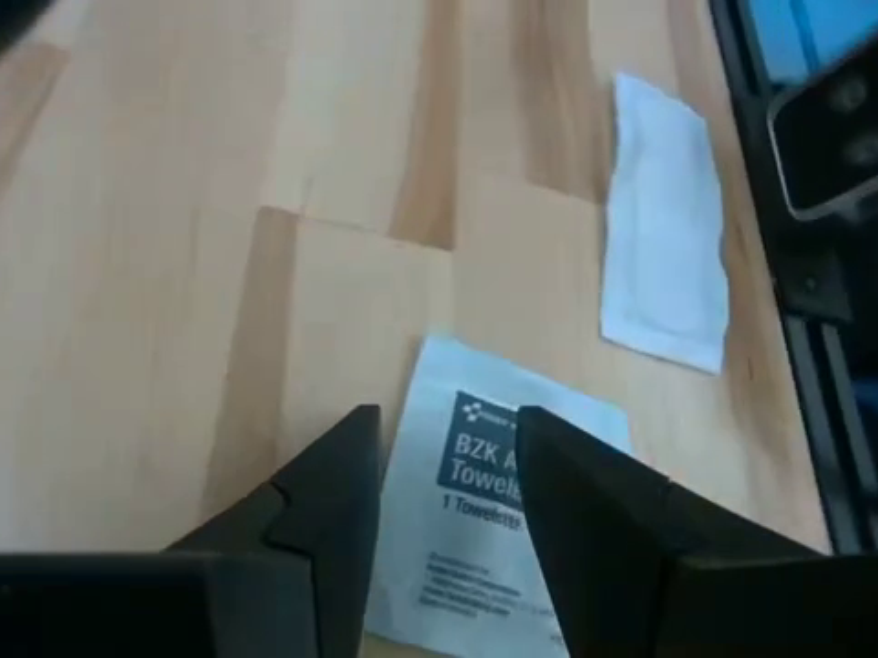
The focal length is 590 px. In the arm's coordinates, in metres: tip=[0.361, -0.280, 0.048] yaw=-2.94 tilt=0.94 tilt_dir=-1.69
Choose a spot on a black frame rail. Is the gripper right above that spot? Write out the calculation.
Black frame rail: pixel (805, 275)
Going straight down, the gripper lands at: (451, 438)
Offset right in the image ≈ 0.092 m
Offset up in the image ≈ 0.050 m
Image right, in the arm's axes = (cos(yaw), sin(yaw)) = (cos(-2.94), sin(-2.94)) = (-0.980, -0.200)
Image up, in the arm's axes = (-sin(yaw), cos(yaw)) = (0.200, -0.980)
Move = offset right × image right + offset up × image up = 0.092 × (-0.980, -0.200) + 0.050 × (0.200, -0.980) = (-0.080, -0.067) m
Goal = tip + move = (0.361, -0.280) + (-0.080, -0.067) = (0.281, -0.347) m
Distance to move = √((-0.080)² + (-0.067)²) = 0.104 m
Lined up (within 0.02 m)? 0.104 ≥ 0.02, so no
